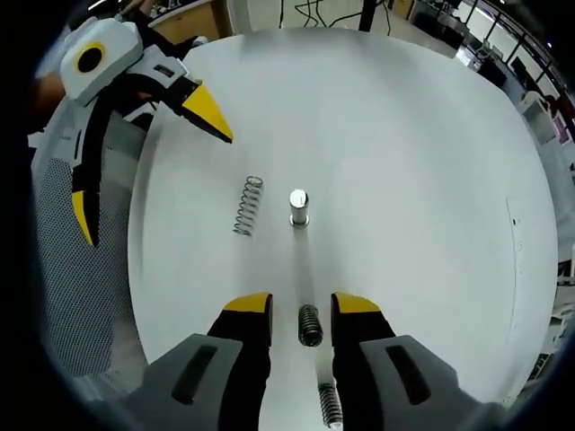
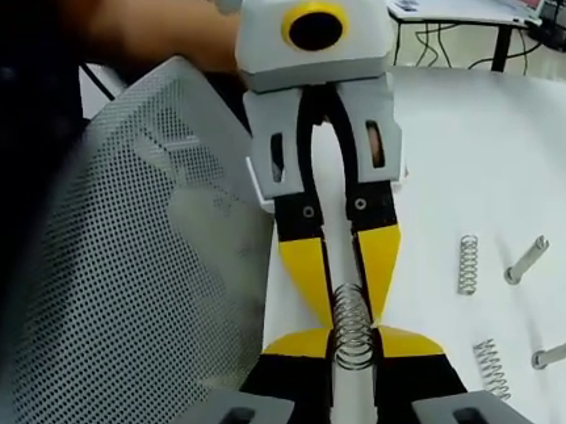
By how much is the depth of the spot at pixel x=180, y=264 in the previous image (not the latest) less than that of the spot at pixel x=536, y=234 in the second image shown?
1.1 in
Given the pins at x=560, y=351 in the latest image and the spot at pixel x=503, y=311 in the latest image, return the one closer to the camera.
the pins at x=560, y=351 in the latest image
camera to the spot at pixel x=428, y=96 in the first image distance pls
8.4 in
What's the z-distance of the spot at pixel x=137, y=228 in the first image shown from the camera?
6.6 in
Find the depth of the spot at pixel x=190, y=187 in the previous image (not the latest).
7.0 in
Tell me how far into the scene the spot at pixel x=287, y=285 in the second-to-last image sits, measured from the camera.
5.9 in
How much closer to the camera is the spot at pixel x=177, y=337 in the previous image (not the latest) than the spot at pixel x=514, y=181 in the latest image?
3.6 in
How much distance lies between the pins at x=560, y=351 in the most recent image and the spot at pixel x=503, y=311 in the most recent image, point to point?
2.5 in
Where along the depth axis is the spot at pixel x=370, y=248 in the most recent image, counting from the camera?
5.0 in
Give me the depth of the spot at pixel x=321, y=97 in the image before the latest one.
8.0 in
